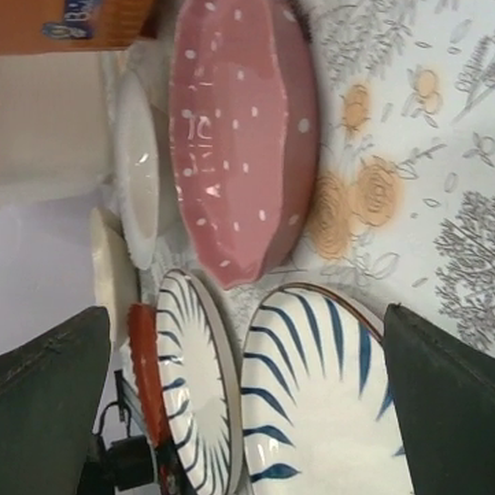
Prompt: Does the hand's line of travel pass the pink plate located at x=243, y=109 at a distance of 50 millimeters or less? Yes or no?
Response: No

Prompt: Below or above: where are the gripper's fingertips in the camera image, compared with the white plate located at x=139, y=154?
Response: The gripper's fingertips appear below the white plate located at x=139, y=154 in the camera image.

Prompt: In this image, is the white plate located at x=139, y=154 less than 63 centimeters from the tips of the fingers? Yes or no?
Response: Yes

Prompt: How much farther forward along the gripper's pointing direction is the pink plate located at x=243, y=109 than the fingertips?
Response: 0.191 meters from the fingertips.

